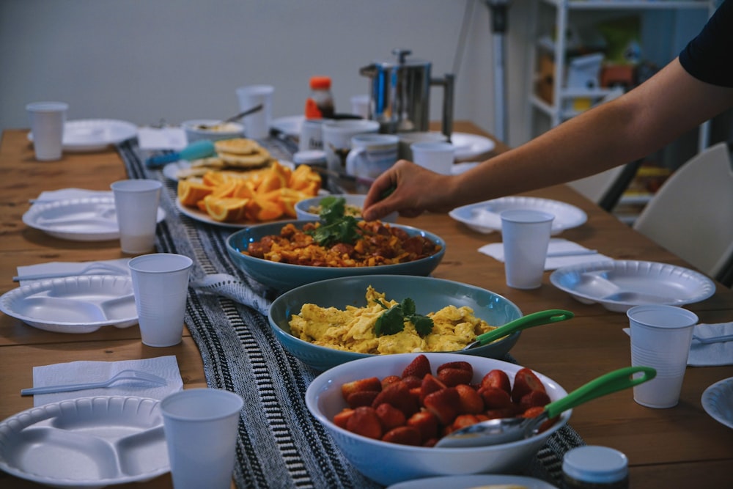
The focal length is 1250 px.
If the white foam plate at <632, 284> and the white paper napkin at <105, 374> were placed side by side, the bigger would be the white foam plate.
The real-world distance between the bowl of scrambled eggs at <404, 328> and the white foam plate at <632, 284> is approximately 0.48 meters.
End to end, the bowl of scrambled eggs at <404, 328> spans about 0.30 meters.
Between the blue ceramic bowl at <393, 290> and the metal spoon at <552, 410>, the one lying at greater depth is the blue ceramic bowl.
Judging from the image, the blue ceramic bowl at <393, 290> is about 0.32 meters long.
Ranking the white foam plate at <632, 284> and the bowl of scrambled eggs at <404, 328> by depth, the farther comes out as the white foam plate.
